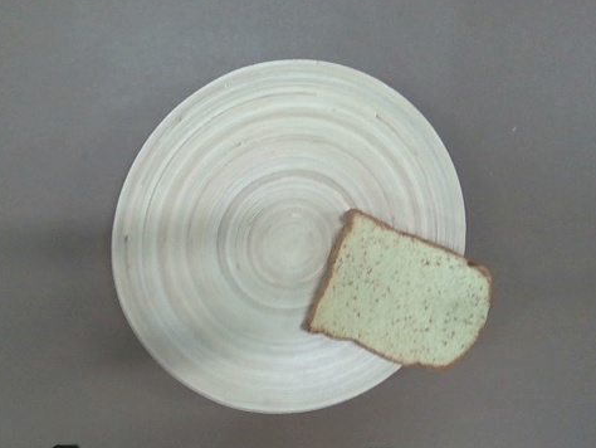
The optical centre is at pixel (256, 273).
### I need the 3D location of the bread in the camera's coordinate frame (x right, y down, z forward). What is it in centimeters?
12.4, 2.0, 41.7

